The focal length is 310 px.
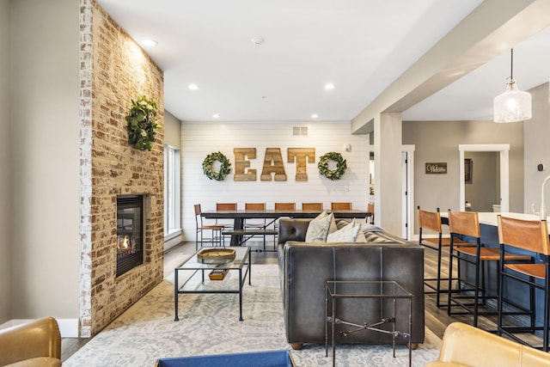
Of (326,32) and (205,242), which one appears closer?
(326,32)

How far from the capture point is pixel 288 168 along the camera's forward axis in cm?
702

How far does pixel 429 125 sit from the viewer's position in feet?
23.2

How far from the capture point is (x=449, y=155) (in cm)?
705

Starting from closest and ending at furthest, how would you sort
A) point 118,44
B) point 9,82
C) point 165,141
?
1. point 9,82
2. point 118,44
3. point 165,141

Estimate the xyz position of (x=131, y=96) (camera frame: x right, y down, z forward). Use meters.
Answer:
(-1.49, -0.90, 3.19)

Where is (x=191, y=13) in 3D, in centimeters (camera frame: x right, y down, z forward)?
(-75, -153, 277)

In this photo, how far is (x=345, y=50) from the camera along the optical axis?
350 centimetres

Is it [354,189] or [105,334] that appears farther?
[354,189]

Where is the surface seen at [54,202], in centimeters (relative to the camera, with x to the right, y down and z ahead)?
(-180, 15, 252)

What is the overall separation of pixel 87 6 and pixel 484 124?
7694mm

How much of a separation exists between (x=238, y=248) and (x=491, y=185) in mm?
8486

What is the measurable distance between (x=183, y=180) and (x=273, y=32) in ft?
15.3

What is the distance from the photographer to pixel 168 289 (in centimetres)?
368

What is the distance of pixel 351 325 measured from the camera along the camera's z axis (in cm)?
224

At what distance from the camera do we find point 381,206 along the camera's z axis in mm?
5078

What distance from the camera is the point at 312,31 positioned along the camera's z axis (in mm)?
3084

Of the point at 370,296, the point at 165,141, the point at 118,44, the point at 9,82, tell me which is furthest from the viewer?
the point at 165,141

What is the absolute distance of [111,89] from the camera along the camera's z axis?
281cm

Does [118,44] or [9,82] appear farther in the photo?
[118,44]

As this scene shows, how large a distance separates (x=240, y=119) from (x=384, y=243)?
519 centimetres

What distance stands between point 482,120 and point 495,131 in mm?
367

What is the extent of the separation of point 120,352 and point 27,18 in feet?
9.02
